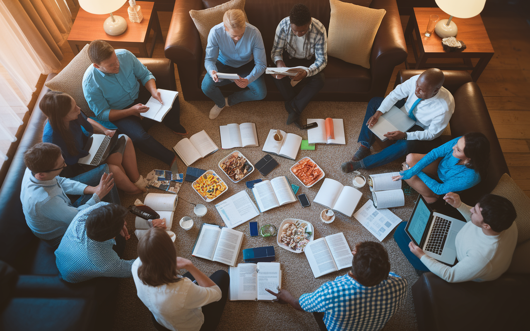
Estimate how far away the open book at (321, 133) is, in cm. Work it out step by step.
Opposite edges: (307, 131), (344, 131)
True size ≈ 38.8 cm
Size in pixels = 344 - 307 = 37 px
Focal length ≈ 310 px
Depth = focal length × true size / size in pixels = 310 × 38.8 / 37 = 325.1 cm
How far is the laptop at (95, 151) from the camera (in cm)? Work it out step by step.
Opposite edges: (78, 162), (118, 134)
True size ≈ 39.8 cm
Size in pixels = √((118 - 78)² + (162 - 134)²) = 49 px
Depth = focal length × true size / size in pixels = 310 × 39.8 / 49 = 251.8 cm
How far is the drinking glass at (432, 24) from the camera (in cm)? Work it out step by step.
Opposite edges: (435, 14), (429, 36)
True size ≈ 25.4 cm
Size in pixels = √((435 - 429)² + (36 - 14)²) = 23 px
Depth = focal length × true size / size in pixels = 310 × 25.4 / 23 = 342.3 cm
